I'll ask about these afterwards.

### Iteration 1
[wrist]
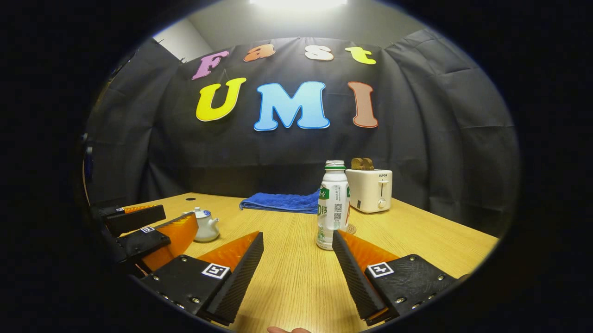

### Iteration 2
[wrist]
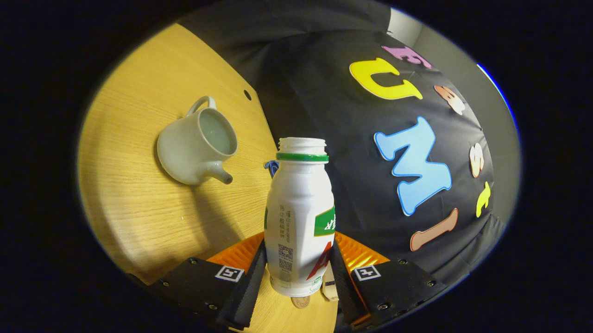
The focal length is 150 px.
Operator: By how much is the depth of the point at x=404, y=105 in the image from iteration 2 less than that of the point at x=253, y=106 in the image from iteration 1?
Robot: 22.4 cm
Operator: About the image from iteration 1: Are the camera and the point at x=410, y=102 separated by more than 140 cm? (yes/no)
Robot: no
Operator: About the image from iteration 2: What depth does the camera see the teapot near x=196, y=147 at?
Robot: 10.7 cm
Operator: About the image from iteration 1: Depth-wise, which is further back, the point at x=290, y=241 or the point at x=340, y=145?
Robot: the point at x=340, y=145
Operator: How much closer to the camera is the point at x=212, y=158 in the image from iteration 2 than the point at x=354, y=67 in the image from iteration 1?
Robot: 50.9 cm
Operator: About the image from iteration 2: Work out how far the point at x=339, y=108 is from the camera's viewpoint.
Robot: 49.4 cm
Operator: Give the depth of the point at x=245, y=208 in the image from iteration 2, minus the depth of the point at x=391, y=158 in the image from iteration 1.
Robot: -40.4 cm
